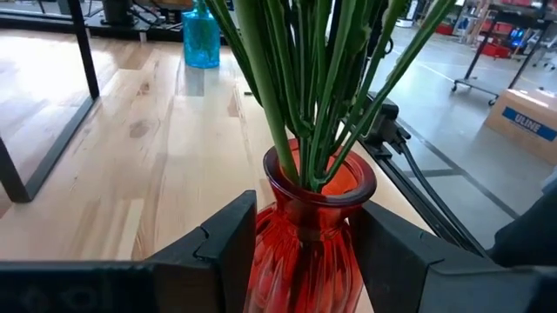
Would the black frame rail at pixel 22,191 need a longer hook than the red vase at pixel 306,277 to pull it in to the camera? Answer in JSON.
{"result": "yes"}
In a depth visualization where nearer surfaces are drawn brighter, which would appear brighter, the red vase at pixel 306,277 or the black frame rail at pixel 22,191? Answer in JSON.
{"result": "the red vase"}
If the photo were rotated 180 degrees, would the black frame rail at pixel 22,191 be to the left or right of the red vase at pixel 306,277? Answer in JSON.
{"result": "right"}
After rotating this photo by 360 degrees, is the red vase at pixel 306,277 to the left or right of the black frame rail at pixel 22,191? Answer in JSON.
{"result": "right"}
